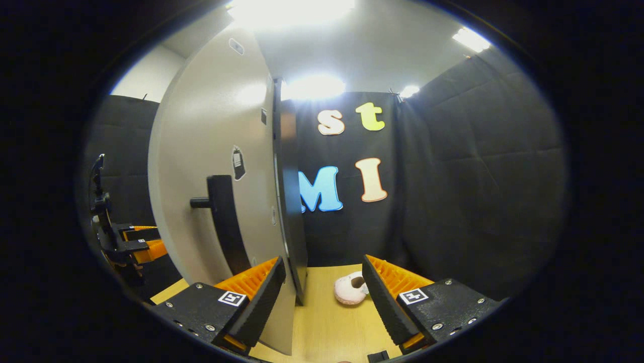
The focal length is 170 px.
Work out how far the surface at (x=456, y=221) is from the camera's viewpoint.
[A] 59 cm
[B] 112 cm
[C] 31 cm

A

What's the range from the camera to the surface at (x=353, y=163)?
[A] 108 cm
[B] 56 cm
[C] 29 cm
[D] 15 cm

A

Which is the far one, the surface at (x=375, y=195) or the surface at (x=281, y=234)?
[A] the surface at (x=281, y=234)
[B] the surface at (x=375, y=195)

B

